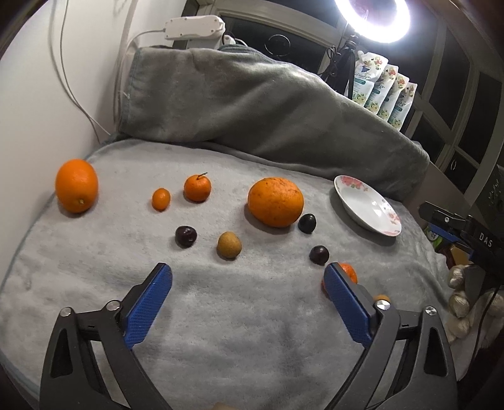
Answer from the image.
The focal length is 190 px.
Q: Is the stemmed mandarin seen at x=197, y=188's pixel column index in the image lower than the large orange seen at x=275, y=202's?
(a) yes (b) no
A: a
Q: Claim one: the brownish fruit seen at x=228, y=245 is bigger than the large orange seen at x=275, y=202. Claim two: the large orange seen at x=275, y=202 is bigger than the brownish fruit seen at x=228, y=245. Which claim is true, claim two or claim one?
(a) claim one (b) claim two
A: b
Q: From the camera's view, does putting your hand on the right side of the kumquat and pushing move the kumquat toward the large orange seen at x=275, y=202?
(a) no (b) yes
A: a
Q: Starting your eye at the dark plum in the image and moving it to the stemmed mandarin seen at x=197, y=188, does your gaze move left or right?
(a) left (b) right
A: a
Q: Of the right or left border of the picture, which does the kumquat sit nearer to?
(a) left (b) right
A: a
